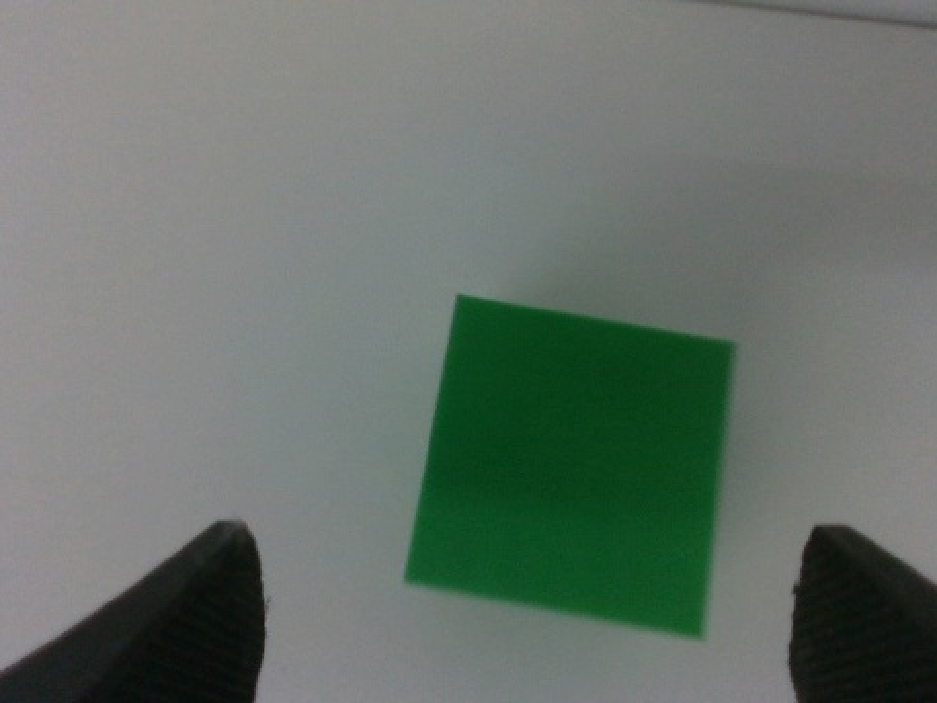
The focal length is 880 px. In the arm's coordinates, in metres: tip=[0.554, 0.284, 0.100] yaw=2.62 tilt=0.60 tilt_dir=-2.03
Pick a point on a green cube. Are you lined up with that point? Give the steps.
Green cube: pixel (565, 518)
Where the gripper would land if lowered vertically: (528, 582)
Error right in the image: about 0.006 m
Error up in the image: about 0.010 m
Image right, in the arm's axes = (cos(yaw), sin(yaw)) = (cos(2.62), sin(2.62)) = (-0.867, 0.498)
Image up, in the arm's axes = (-sin(yaw), cos(yaw)) = (-0.498, -0.867)
Move = error right * image right + error up * image up = 0.006 * (-0.867, 0.498) + 0.010 * (-0.498, -0.867) = (-0.010, -0.006) m
Target = tip + move = (0.554, 0.284) + (-0.010, -0.006) = (0.544, 0.278) m
Length of the move = sqrt((-0.010)^2 + (-0.006)^2) = 0.012 m
Lined up (within 0.02 m)? 0.012 < 0.02, so yes
